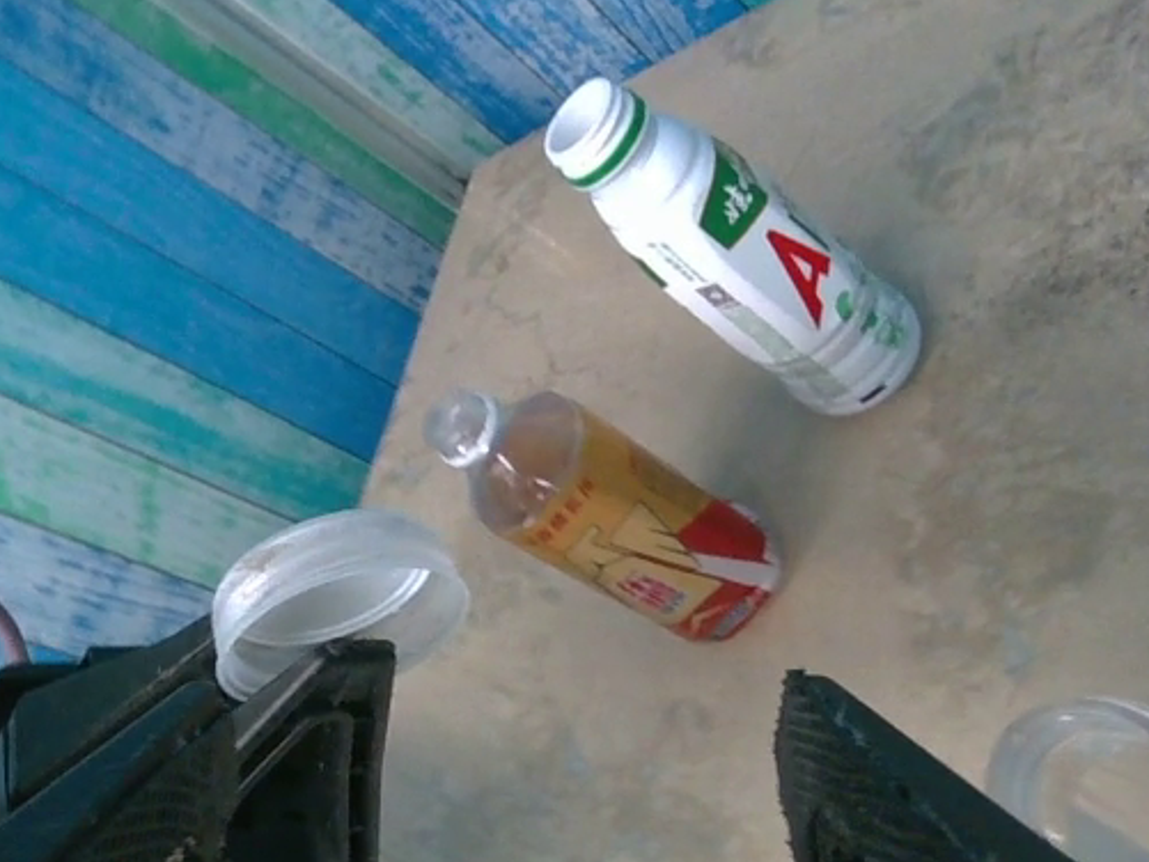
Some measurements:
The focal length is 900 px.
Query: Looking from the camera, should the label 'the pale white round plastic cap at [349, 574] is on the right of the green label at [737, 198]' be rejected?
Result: yes
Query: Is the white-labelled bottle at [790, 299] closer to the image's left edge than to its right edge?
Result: no
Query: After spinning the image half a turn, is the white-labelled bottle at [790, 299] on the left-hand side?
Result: yes
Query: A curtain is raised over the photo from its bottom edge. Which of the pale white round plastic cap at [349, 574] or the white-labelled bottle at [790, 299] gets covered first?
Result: the pale white round plastic cap
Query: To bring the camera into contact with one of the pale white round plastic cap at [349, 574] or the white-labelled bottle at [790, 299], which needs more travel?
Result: the white-labelled bottle
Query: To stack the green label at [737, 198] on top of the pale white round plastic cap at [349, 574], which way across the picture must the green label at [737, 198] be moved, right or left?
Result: left
